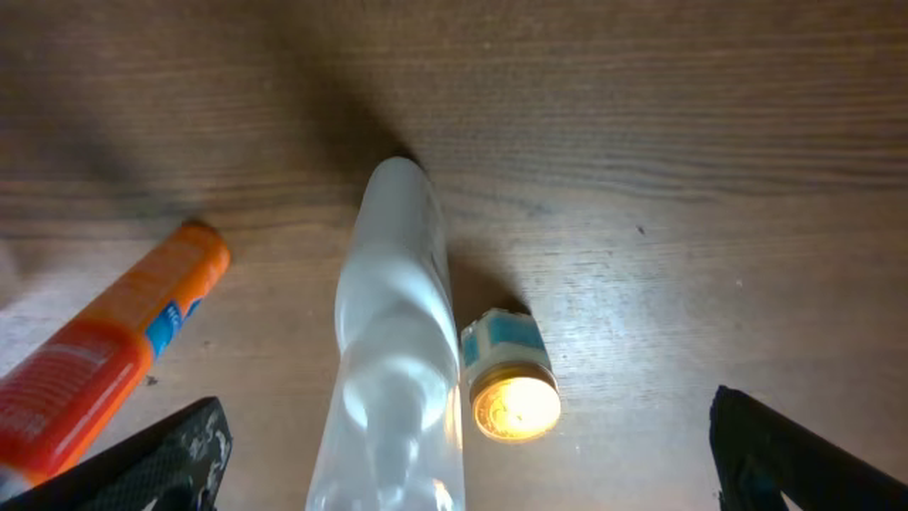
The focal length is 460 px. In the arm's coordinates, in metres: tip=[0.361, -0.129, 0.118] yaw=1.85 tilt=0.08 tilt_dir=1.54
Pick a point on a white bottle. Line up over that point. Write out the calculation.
White bottle: pixel (389, 466)
Spot straight below the gripper: (446, 392)
Offset right in the picture ≈ -0.013 m
Offset up in the picture ≈ -0.004 m
Picture right, in the arm's axes = (cos(yaw), sin(yaw)) = (cos(1.85), sin(1.85)) = (-0.276, 0.961)
Picture up, in the arm's axes = (-sin(yaw), cos(yaw)) = (-0.961, -0.276)
Move = offset right × picture right + offset up × picture up = -0.013 × (-0.276, 0.961) + (-0.004) × (-0.961, -0.276) = (0.007, -0.011) m
Goal = tip + move = (0.361, -0.129) + (0.007, -0.011) = (0.368, -0.140) m
Length of the move = √(0.007² + (-0.011)²) = 0.013 m
Lined up already (within 0.02 m)? 0.013 < 0.02, so yes
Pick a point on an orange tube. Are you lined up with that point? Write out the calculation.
Orange tube: pixel (67, 388)
Spot straight below the gripper: (446, 392)
Offset right in the picture ≈ -0.100 m
Offset up in the picture ≈ -0.013 m
Picture right, in the arm's axes = (cos(yaw), sin(yaw)) = (cos(1.85), sin(1.85)) = (-0.276, 0.961)
Picture up, in the arm's axes = (-sin(yaw), cos(yaw)) = (-0.961, -0.276)
Move = offset right × picture right + offset up × picture up = -0.100 × (-0.276, 0.961) + (-0.013) × (-0.961, -0.276) = (0.040, -0.093) m
Goal = tip + move = (0.361, -0.129) + (0.040, -0.093) = (0.401, -0.222) m
Length of the move = √(0.040² + (-0.093)²) = 0.101 m
Lined up (within 0.02 m)? 0.101 ≥ 0.02, so no
